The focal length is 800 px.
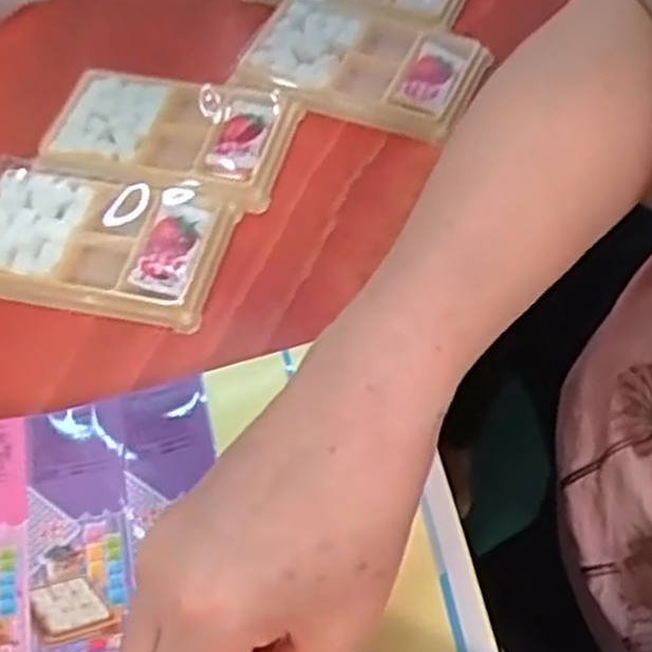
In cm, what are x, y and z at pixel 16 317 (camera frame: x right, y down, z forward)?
(-15.7, -0.4, 40.8)

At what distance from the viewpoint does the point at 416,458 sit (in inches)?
9.60

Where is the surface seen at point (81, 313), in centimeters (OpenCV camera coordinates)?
(-12.2, -0.6, 40.2)

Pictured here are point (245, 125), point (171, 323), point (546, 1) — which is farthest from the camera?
point (546, 1)

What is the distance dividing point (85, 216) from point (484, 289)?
9.80 inches

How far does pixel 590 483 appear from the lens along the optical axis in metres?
0.366

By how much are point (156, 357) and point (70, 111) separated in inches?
6.75

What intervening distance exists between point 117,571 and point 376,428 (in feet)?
0.482

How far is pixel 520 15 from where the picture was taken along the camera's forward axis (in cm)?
52.1

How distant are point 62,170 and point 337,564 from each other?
29.6 cm

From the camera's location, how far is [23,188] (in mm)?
433

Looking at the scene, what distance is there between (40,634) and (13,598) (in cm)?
1.8

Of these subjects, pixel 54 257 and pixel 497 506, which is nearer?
pixel 54 257

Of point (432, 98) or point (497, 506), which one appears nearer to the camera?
point (432, 98)

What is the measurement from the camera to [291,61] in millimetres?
475

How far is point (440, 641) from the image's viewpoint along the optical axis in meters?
0.288

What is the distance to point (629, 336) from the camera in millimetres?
382

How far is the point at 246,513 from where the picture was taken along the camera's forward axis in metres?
0.234

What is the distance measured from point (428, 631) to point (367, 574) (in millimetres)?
71

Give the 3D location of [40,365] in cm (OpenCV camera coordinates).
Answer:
(-13.9, 1.9, 39.2)

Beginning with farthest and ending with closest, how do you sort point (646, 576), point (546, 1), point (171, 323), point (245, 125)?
1. point (546, 1)
2. point (245, 125)
3. point (171, 323)
4. point (646, 576)

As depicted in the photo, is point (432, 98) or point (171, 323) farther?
point (432, 98)

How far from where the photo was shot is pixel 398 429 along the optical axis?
0.787 ft
